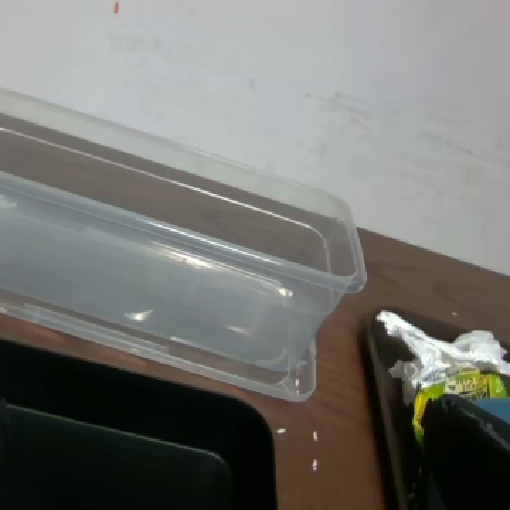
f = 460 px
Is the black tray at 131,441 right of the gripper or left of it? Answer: left
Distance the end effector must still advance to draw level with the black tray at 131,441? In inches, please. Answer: 4.7
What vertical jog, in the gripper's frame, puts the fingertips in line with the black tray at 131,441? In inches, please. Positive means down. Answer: 5.5
